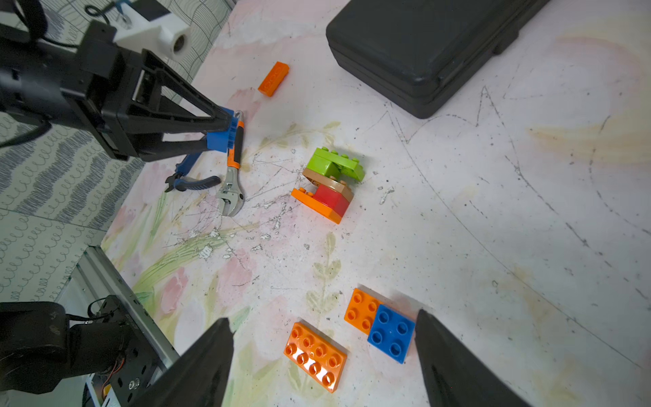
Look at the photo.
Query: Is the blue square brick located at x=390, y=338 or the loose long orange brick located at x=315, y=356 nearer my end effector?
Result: blue square brick
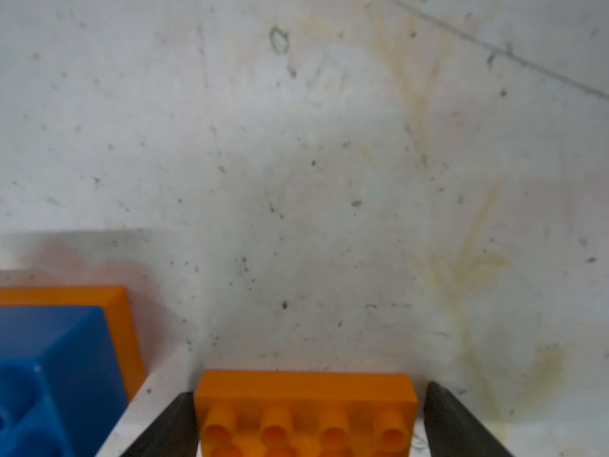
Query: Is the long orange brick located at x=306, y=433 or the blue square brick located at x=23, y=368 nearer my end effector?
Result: long orange brick
